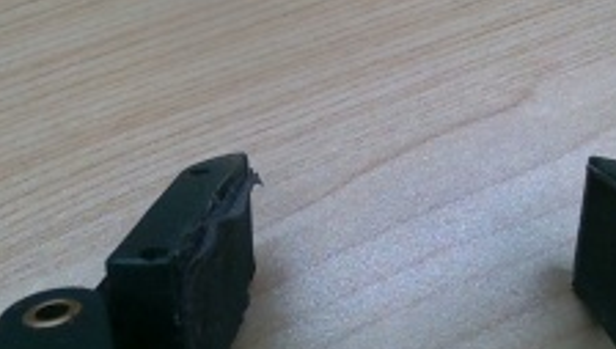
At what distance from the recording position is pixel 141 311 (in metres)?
0.063

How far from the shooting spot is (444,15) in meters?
0.141

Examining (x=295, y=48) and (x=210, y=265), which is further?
(x=295, y=48)

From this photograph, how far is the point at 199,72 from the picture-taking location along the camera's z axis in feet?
0.445

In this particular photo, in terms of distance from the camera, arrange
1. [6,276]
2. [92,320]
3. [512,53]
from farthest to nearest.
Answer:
[512,53]
[6,276]
[92,320]

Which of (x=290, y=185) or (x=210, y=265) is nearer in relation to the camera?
(x=210, y=265)

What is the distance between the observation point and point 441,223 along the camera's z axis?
0.363ft

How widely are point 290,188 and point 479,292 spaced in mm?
41

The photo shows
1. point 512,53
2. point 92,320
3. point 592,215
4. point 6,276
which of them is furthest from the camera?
point 512,53

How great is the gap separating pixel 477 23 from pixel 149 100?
0.077 m

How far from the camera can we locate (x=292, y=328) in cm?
10.2

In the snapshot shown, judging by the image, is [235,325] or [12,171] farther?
[12,171]

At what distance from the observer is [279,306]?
0.344 ft

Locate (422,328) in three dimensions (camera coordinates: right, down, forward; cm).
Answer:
(2.0, 2.6, 10.0)

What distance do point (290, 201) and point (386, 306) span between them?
2.8cm

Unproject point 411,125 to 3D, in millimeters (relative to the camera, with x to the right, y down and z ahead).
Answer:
(22, -10, 124)

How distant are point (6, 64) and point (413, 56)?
9.3 centimetres

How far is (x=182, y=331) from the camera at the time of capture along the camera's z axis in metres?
0.064

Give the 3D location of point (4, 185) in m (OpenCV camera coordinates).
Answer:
(-0.060, 0.002, 0.123)

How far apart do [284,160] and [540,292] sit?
2.15 inches

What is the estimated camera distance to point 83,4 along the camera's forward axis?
0.151 metres

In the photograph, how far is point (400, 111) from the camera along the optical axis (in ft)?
0.413

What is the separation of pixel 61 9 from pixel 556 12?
120 mm
